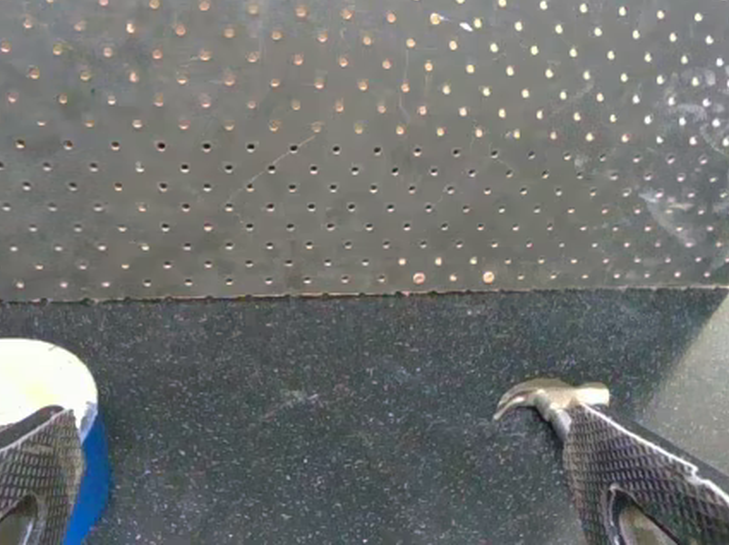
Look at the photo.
For alignment with the pegboard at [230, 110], is a left correction of the hand required? True or false?
Answer:
True.
How far ahead of the fingertips is the pegboard, measured along the gripper's pointing direction?
Answer:
About 9.5 inches.
